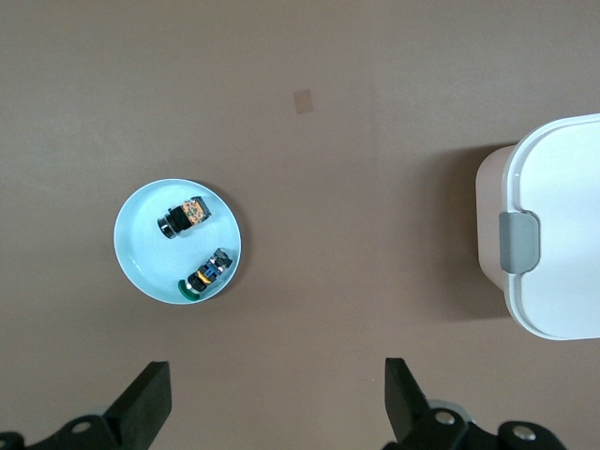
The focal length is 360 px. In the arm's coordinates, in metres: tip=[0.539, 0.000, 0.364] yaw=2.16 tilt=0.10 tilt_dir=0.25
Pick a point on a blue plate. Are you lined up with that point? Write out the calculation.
Blue plate: at (155, 262)
Where the gripper would land: (304, 224)
Offset right in the image ≈ -0.229 m
Offset up in the image ≈ -0.054 m
Image right, in the arm's axes = (cos(yaw), sin(yaw)) = (cos(2.16), sin(2.16)) = (-0.556, 0.831)
Image up, in the arm's axes = (-sin(yaw), cos(yaw)) = (-0.831, -0.556)
Move = offset right × image right + offset up × image up = -0.229 × (-0.556, 0.831) + (-0.054) × (-0.831, -0.556) = (0.172, -0.160) m
Goal = tip + move = (0.539, 0.000) + (0.172, -0.160) = (0.711, -0.160) m
Distance to move = √(0.172² + (-0.160)²) = 0.235 m
Lined up (within 0.02 m)? 0.235 ≥ 0.02, so no
